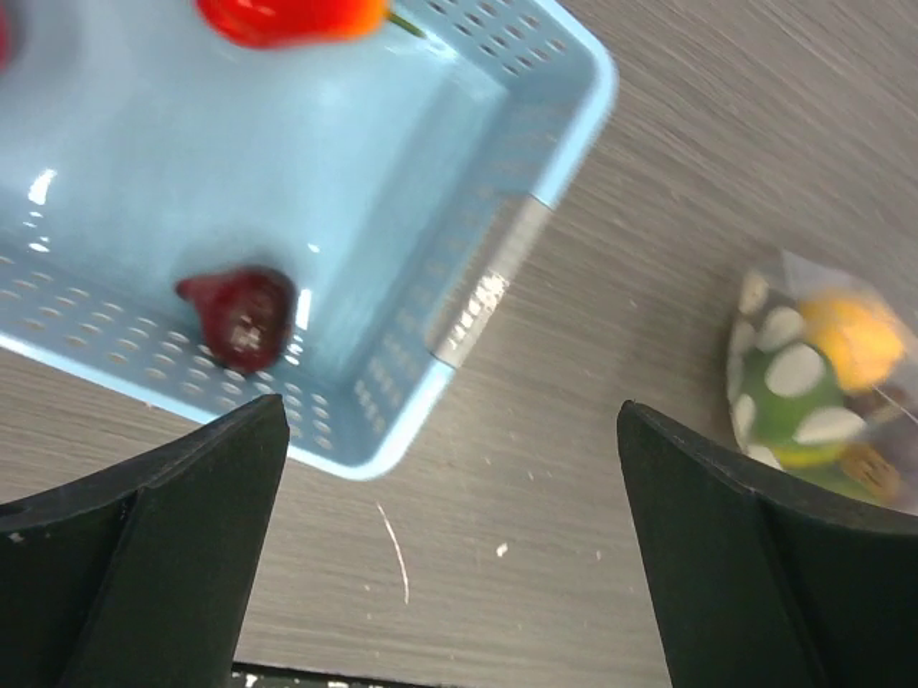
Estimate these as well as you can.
Distance, please: fingertips to the light-blue basket located at (x=393, y=168). -> 0.184 m
